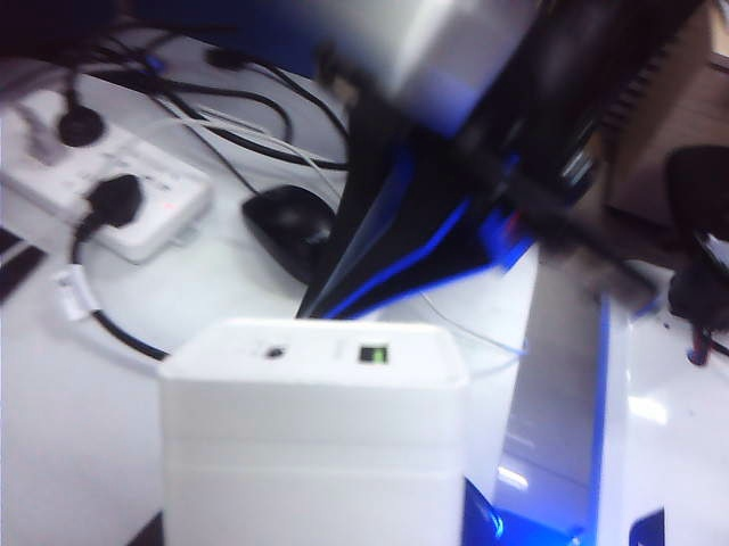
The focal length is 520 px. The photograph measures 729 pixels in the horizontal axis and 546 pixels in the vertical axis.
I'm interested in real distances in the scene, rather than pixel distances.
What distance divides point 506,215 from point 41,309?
34.3 centimetres

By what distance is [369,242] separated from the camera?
0.20 metres

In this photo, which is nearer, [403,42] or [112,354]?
[403,42]

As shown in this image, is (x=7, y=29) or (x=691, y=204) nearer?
(x=7, y=29)

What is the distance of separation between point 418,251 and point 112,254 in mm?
311

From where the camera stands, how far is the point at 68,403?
0.33 m

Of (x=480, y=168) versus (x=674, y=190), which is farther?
(x=674, y=190)

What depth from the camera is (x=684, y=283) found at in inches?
18.89

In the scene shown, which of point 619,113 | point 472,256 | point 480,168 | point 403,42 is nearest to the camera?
point 403,42

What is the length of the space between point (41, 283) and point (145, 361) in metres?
0.10

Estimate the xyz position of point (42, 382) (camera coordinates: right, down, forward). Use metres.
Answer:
(-0.216, 0.071, 0.339)

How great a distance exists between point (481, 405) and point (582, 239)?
0.29 metres

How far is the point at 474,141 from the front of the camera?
18.0 centimetres

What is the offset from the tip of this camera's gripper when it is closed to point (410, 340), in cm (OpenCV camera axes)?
(1.6, -2.5, 0.6)

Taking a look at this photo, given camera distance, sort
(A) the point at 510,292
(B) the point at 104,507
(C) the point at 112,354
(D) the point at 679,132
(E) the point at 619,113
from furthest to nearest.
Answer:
1. (E) the point at 619,113
2. (D) the point at 679,132
3. (A) the point at 510,292
4. (C) the point at 112,354
5. (B) the point at 104,507

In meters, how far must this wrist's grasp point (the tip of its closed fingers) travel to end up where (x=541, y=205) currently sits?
0.12

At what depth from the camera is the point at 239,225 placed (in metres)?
0.44

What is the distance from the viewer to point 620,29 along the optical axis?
0.599 feet

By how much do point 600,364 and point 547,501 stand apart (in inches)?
5.72

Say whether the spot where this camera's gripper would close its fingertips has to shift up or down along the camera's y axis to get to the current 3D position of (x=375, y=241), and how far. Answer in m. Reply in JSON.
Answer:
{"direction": "up", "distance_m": 0.050}

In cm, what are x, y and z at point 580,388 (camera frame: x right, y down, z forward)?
(19.0, 10.6, 48.0)

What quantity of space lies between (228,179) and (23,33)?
31.3 cm

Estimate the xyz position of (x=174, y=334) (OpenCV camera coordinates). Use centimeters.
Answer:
(-14.3, 4.4, 37.2)

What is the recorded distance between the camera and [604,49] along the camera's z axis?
7.23 inches

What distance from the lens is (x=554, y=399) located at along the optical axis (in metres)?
0.47

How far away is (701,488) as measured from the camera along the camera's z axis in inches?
16.37

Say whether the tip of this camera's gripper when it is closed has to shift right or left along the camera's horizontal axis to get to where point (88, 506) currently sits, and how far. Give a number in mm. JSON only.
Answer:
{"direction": "left", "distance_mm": 157}
